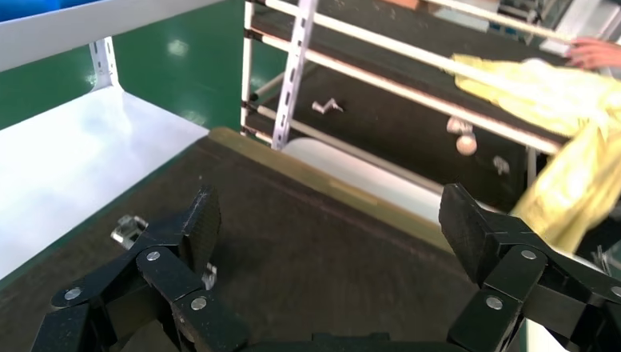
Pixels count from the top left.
The distance between the lens and the spot at pixel (x=318, y=268) is 0.44 m.
The distance between the lens and the spot at pixel (x=373, y=218) is 0.53 m.
The distance between the lens and the spot at pixel (x=417, y=290) is 0.45 m.
The distance between the lens and the spot at pixel (x=169, y=137) is 0.71 m.
